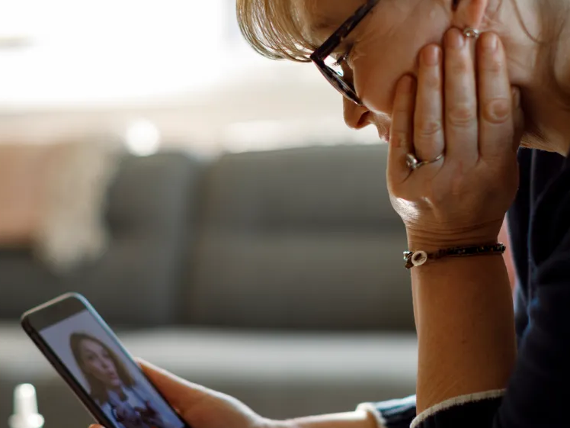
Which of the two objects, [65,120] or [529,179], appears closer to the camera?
[529,179]

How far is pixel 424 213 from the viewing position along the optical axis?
3.04 ft

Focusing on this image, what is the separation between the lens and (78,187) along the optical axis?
2690 millimetres

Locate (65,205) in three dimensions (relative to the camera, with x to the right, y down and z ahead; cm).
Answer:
(-54, -2, 269)

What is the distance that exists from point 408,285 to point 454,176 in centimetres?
143

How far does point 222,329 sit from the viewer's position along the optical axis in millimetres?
2520

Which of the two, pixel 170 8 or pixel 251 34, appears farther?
pixel 170 8

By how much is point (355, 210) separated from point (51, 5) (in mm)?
1561

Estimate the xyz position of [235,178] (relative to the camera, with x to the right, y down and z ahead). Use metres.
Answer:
(-0.12, -0.09, 2.64)

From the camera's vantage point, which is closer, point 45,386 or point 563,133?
point 563,133

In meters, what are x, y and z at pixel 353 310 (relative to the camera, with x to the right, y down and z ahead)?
(0.15, 0.21, 2.40)

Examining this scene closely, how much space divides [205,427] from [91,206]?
166 cm

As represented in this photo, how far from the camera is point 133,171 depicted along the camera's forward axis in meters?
2.73

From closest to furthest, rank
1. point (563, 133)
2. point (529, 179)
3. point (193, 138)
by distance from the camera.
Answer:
point (563, 133), point (529, 179), point (193, 138)

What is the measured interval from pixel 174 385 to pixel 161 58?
2420 millimetres

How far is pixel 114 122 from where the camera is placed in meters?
3.44

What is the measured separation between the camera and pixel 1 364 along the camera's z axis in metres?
2.15

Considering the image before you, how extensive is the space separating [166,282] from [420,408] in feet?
5.83

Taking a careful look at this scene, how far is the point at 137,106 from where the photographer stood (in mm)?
3401

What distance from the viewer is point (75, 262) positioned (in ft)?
8.83

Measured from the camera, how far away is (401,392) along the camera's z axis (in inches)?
73.0

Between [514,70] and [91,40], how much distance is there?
9.10 ft

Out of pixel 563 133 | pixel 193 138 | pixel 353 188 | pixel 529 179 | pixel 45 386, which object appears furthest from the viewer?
pixel 193 138
